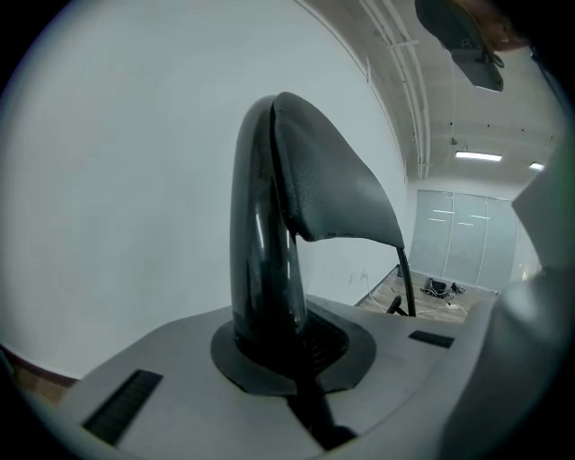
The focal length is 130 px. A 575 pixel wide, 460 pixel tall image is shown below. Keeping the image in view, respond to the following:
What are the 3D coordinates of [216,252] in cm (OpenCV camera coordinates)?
(-15.3, 5.1, 27.8)

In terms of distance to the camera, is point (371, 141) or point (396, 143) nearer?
point (371, 141)

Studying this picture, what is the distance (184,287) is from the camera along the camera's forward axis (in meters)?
0.238

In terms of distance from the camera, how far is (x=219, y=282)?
288 millimetres

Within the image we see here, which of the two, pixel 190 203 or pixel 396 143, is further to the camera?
pixel 396 143

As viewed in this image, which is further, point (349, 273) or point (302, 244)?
point (349, 273)

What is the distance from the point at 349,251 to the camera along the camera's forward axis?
710 millimetres

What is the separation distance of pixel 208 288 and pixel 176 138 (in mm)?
324

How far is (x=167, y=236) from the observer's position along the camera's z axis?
0.689ft

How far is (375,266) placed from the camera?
1.194 m

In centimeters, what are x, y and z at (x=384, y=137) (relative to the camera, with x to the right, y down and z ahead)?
(96.4, -92.0, 101.5)

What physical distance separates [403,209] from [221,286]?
3.266 meters

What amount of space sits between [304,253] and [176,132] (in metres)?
0.480

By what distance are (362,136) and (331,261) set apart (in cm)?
78.5

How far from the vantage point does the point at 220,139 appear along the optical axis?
0.797ft

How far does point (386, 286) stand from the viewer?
1.612 m

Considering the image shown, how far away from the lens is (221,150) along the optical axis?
250 millimetres

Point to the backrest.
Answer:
(314, 179)
